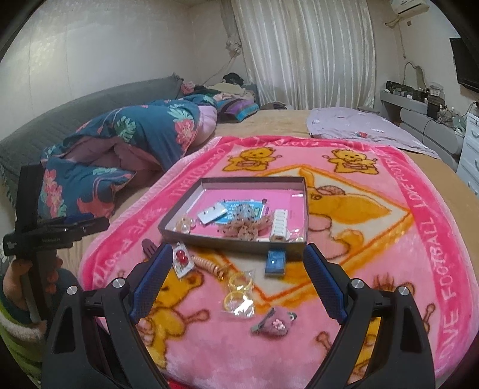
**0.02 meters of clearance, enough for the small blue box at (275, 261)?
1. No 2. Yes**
1

